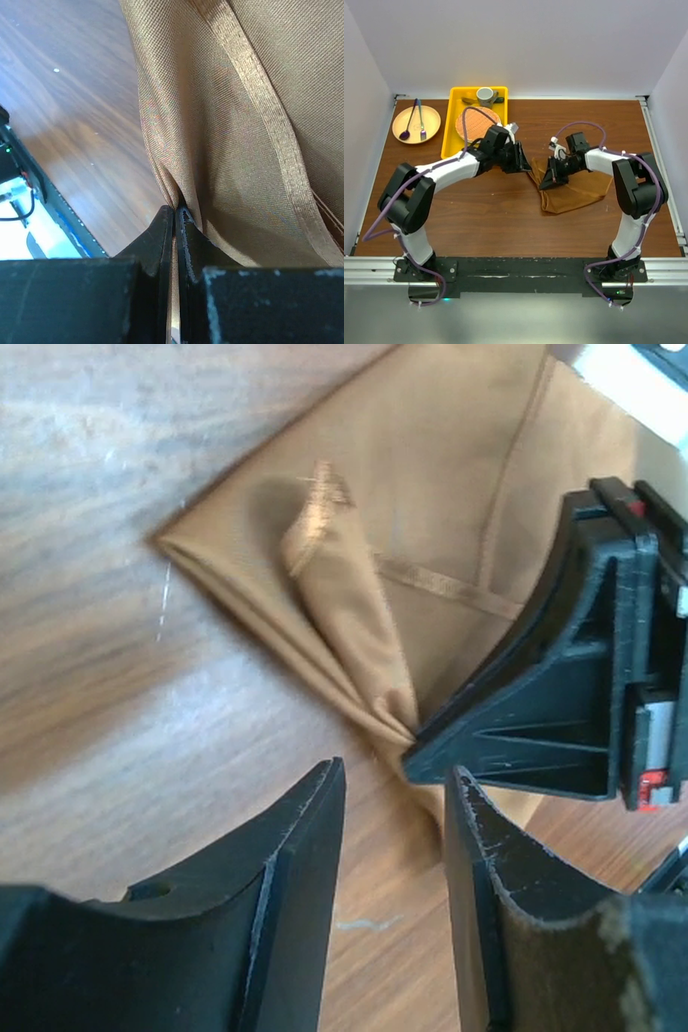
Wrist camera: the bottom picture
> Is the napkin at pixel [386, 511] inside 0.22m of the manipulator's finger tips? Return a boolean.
True
